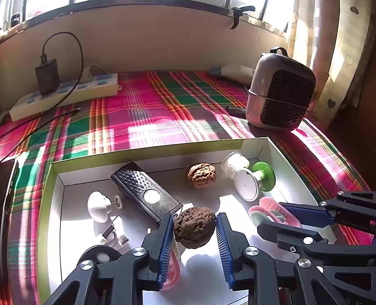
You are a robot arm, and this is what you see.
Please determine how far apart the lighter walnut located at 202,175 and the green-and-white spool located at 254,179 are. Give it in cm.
~4.9 centimetres.

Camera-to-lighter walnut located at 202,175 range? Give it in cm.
~15.9 centimetres.

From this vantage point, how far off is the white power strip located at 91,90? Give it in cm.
~28.2 centimetres.

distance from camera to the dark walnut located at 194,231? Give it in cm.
~9.9 centimetres.

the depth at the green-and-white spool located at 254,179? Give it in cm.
~15.1 centimetres.

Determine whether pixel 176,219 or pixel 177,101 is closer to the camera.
Pixel 176,219.

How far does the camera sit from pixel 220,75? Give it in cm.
~44.6 centimetres.

